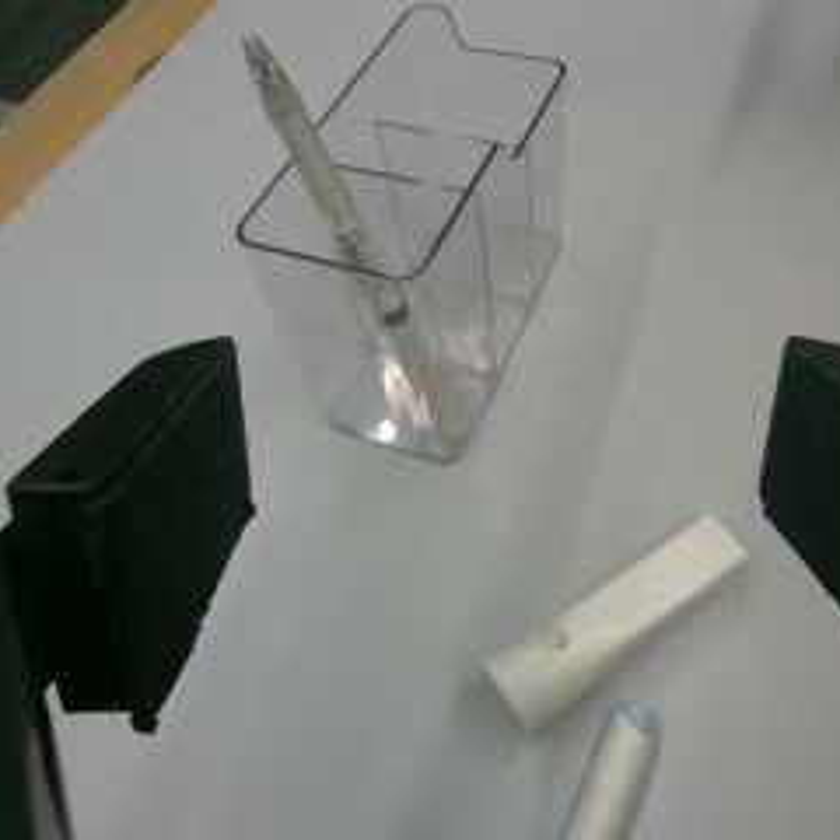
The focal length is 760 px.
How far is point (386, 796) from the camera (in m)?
0.229
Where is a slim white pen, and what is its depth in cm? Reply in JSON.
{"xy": [281, 99], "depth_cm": 22.2}
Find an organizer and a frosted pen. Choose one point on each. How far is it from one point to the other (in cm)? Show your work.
Organizer: at (467, 229), depth ≈ 22.5 cm
Frosted pen: at (621, 761), depth ≈ 22.0 cm
Gap across the image ≈ 16.2 cm
Depth gap = 22.5 - 22.0 = 0.5 cm
Distance = √(gap across the image² + depth gap²) = √(16.2² + 0.5²) = 16.2 cm
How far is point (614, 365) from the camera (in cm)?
30.5
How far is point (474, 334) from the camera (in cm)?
26.0
